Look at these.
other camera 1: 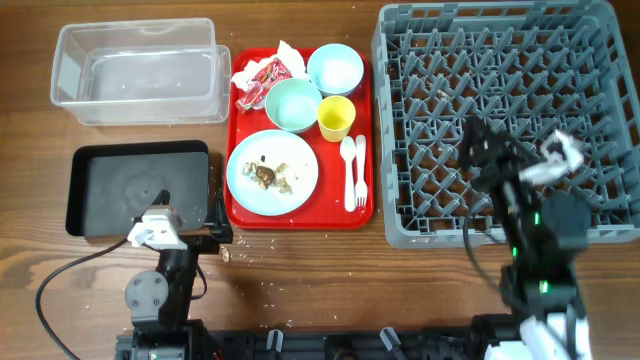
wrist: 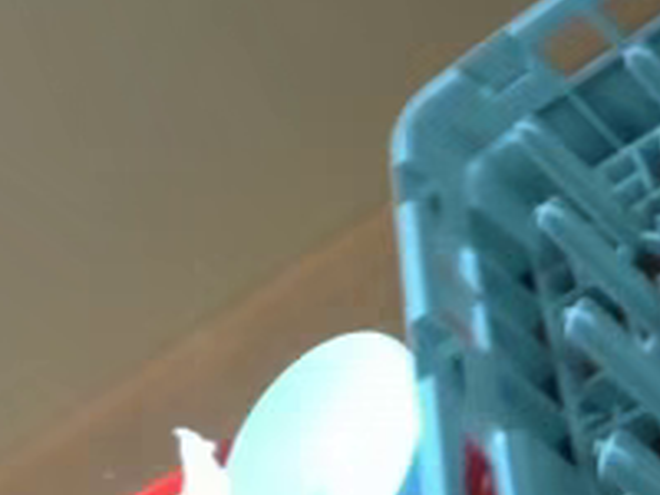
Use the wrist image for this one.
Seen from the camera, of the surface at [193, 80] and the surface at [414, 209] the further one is the surface at [193, 80].
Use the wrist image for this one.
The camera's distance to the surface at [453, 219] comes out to 46cm.
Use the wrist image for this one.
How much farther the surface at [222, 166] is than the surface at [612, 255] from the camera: 25cm.
